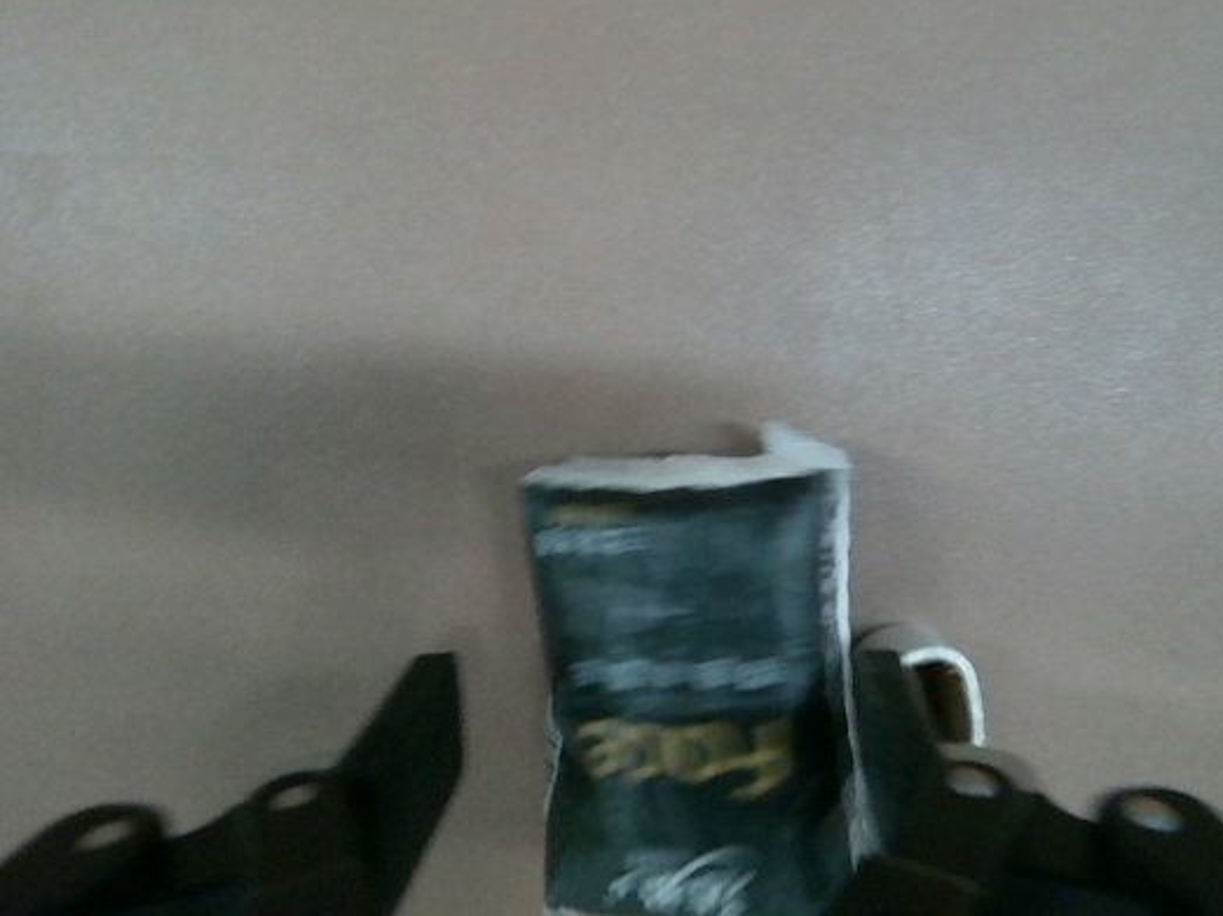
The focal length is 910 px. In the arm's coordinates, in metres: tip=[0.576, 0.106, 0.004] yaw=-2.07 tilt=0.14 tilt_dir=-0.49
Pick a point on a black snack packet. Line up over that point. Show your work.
Black snack packet: pixel (704, 797)
Going straight down, the gripper lands at: (658, 687)
Error right in the image ~ 0.008 m
Error up in the image ~ -0.011 m
Image right, in the arm's axes = (cos(yaw), sin(yaw)) = (cos(-2.07), sin(-2.07)) = (-0.479, -0.878)
Image up, in the arm's axes = (-sin(yaw), cos(yaw)) = (0.878, -0.479)
Move = error right * image right + error up * image up = 0.008 * (-0.479, -0.878) + (-0.011) * (0.878, -0.479) = (-0.013, -0.002) m
Target = tip + move = (0.576, 0.106) + (-0.013, -0.002) = (0.563, 0.104) m
Length of the move = sqrt((-0.013)**2 + (-0.002)**2) = 0.013 m
Lined up before the move (within 0.02 m)? 0.013 < 0.02, so yes
